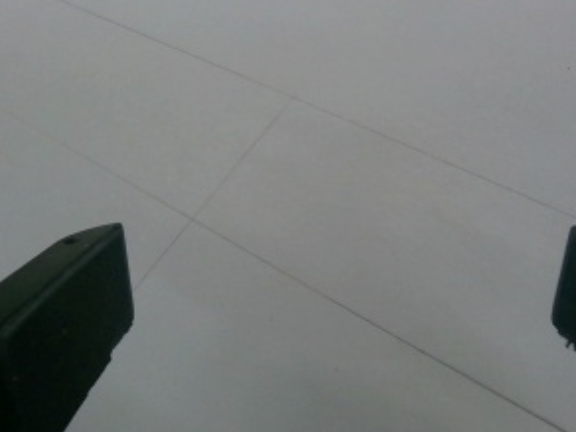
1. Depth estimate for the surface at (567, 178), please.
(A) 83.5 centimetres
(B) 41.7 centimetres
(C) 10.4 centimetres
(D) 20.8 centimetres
D
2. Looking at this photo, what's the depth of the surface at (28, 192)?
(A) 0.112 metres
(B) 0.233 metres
B
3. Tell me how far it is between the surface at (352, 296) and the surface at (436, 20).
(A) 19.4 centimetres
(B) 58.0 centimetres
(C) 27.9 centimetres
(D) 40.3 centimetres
A
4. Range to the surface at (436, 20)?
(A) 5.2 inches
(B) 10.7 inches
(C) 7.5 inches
B
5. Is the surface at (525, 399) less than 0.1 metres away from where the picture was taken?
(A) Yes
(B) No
B
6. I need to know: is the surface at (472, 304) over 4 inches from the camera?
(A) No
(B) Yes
B
